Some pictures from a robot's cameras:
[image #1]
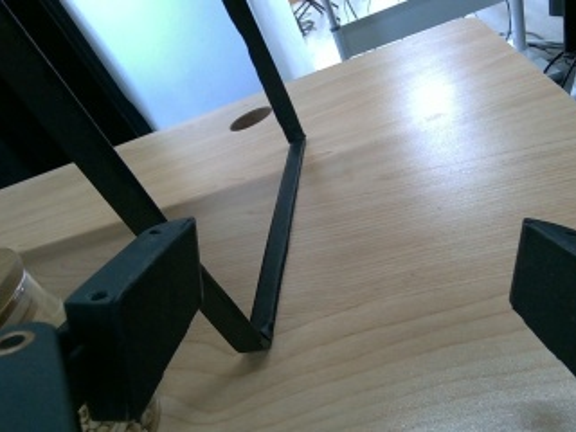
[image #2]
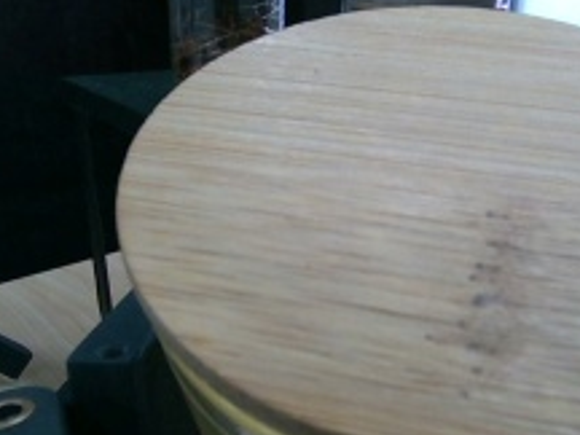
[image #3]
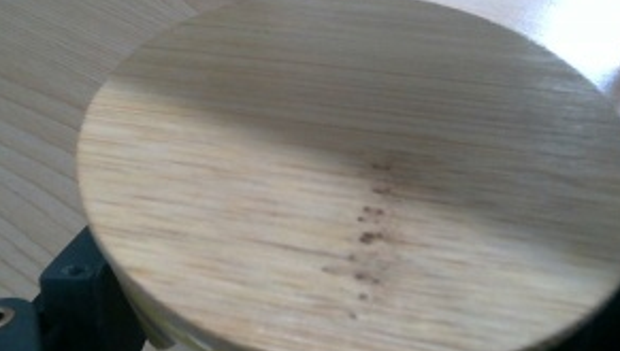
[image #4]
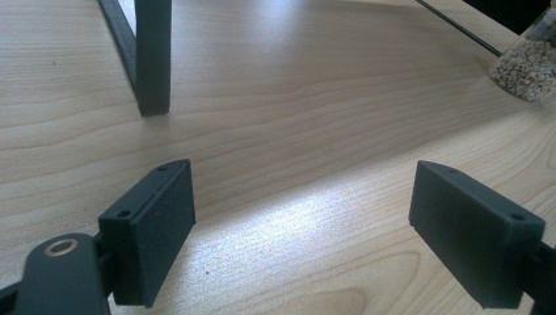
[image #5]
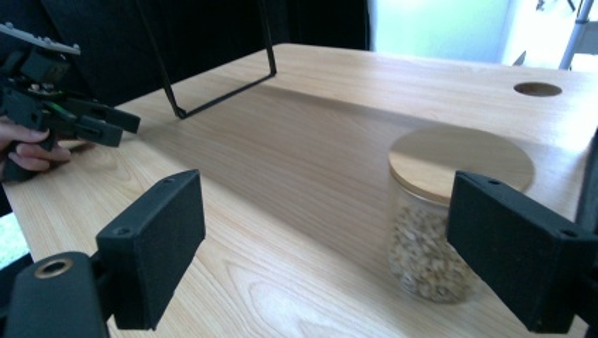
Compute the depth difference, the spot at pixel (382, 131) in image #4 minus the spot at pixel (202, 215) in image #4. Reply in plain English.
By about 7.5 cm.

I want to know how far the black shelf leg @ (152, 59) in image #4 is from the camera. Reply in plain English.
Depth: 11.8 cm.

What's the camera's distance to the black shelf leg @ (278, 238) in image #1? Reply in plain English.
22.3 cm, roughly.

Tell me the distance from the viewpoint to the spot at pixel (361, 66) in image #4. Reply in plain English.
It's roughly 24.8 cm from the lens.

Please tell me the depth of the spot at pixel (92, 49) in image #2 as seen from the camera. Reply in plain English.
Its depth is about 131.5 cm.

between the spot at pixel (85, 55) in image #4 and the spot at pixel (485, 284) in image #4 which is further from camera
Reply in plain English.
The farther one is the spot at pixel (85, 55) in image #4.

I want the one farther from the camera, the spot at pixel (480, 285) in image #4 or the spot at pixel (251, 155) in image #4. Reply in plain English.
The spot at pixel (251, 155) in image #4 is deeper.

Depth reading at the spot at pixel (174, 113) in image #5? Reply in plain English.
That's 47.1 cm.

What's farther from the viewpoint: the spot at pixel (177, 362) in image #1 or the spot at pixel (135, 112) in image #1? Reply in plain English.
The spot at pixel (135, 112) in image #1 is more distant.

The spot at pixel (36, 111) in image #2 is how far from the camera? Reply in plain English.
It's roughly 129.0 cm from the lens.

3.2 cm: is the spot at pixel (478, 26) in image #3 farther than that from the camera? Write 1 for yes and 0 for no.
1

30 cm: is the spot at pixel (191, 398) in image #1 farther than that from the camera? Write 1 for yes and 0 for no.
0

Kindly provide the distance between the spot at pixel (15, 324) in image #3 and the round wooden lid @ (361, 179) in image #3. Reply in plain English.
My estimate is 5.1 cm.

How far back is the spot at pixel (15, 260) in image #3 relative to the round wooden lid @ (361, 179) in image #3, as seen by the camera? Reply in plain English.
9.2 cm behind.

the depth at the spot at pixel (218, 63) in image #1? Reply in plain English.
Maybe 174.8 cm.

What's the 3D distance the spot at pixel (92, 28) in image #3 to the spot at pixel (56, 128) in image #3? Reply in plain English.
Estimated: 7.9 cm.

